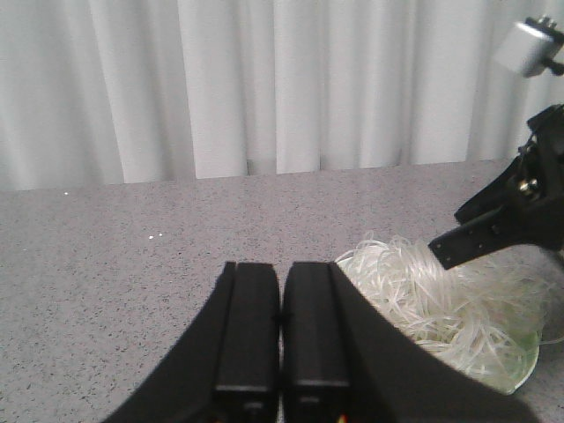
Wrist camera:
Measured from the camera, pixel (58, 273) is 47.3 centimetres away.
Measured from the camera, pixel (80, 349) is 36.8 centimetres away.
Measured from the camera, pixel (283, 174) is 70.1 centimetres away.
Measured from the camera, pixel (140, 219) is 58.0 centimetres away.
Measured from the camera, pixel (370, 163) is 71.8 centimetres away.
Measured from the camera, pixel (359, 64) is 66.0 centimetres away.
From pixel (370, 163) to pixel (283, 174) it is 14.7 centimetres.
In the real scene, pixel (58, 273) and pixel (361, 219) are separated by 35.7 centimetres, point to point.
